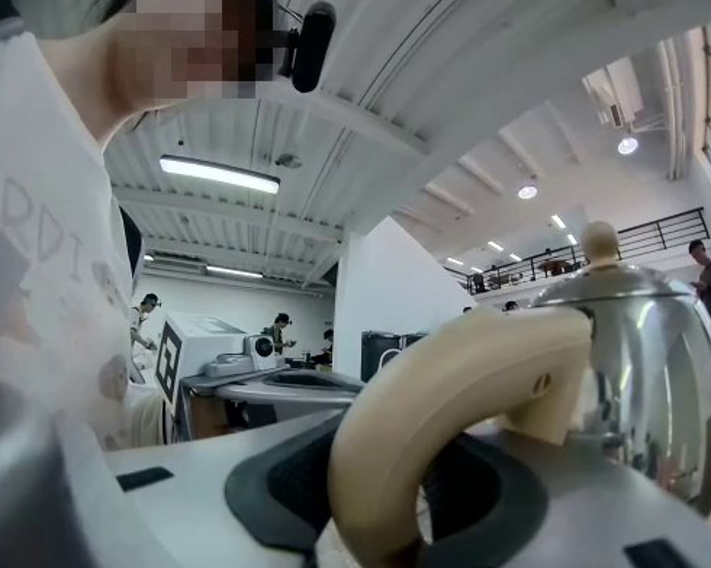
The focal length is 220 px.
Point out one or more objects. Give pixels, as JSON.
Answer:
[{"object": "beige handle", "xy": [411, 428]}]

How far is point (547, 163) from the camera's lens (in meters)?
4.169

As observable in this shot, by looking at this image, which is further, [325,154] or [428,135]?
[325,154]

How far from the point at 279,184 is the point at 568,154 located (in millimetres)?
6693

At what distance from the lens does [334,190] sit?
2.536 meters

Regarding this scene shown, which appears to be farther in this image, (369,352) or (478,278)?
(478,278)

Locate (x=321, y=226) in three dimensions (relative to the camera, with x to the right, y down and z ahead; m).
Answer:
(-0.517, -0.860, 3.284)

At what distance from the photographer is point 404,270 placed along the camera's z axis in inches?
149.30

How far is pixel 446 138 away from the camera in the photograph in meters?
1.513

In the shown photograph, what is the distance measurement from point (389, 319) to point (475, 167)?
4884 millimetres

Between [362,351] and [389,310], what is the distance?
856 mm

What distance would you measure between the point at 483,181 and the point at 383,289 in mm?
4921

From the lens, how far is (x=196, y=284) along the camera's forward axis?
4.550 metres

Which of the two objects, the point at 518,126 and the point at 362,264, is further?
the point at 518,126

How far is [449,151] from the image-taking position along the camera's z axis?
155.6cm

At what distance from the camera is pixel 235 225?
3.360 meters

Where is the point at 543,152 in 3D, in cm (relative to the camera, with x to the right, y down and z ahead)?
(455.6, -348.3, 394.4)

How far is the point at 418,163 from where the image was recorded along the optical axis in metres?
1.799
